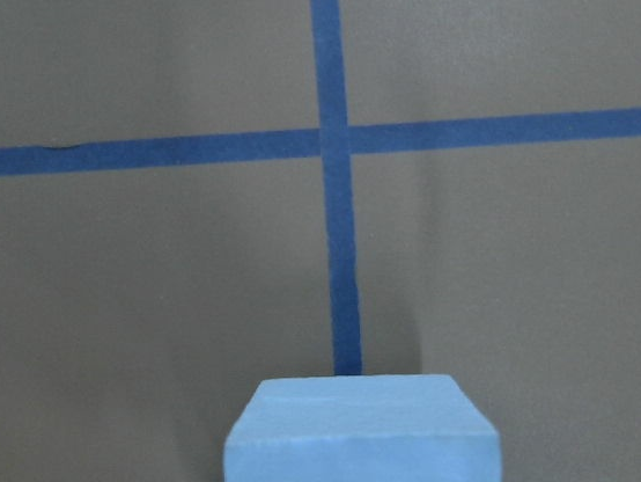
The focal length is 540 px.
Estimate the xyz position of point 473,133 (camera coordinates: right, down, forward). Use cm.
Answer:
(5.3, -3.7, 18.7)

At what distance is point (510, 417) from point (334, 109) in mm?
123

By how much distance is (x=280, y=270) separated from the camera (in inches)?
7.38

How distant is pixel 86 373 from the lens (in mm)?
188

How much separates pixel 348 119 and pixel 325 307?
0.216 feet

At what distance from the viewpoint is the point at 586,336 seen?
0.187 meters

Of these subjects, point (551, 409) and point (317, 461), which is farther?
point (551, 409)

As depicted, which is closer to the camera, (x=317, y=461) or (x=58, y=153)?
(x=317, y=461)

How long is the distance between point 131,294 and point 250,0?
11.1cm

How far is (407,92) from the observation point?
187 millimetres

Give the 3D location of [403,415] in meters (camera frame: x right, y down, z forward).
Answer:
(0.020, 0.043, 0.132)

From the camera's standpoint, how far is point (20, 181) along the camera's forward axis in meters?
0.187

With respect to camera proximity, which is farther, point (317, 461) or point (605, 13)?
point (605, 13)

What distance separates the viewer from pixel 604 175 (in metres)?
0.187

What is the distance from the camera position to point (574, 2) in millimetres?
187

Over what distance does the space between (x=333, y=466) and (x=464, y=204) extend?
10.3 cm

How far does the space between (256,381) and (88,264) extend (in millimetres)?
71

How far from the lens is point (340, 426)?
4.95 inches

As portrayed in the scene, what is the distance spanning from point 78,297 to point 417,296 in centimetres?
11.8

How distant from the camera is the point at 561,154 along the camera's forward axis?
7.35 inches

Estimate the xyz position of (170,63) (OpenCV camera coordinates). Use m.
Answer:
(-0.052, -0.062, 0.187)
